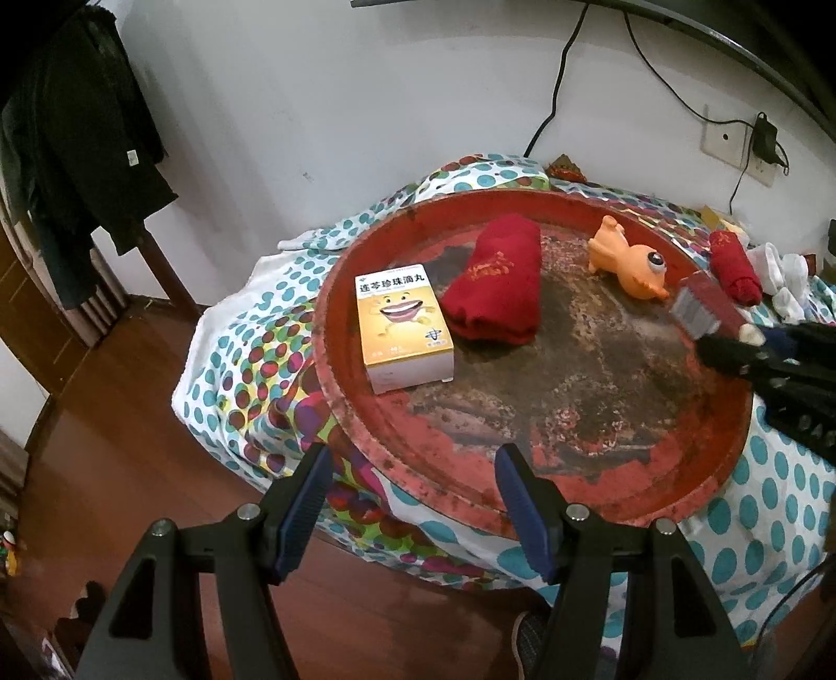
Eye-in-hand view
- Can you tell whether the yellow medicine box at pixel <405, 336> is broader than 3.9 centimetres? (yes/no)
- yes
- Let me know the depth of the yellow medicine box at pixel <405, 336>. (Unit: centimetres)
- 18.3 centimetres
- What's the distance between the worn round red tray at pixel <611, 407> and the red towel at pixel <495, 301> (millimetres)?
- 97 millimetres
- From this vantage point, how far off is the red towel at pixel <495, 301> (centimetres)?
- 17.8 centimetres
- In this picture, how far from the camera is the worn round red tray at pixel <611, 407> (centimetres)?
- 16.8 centimetres
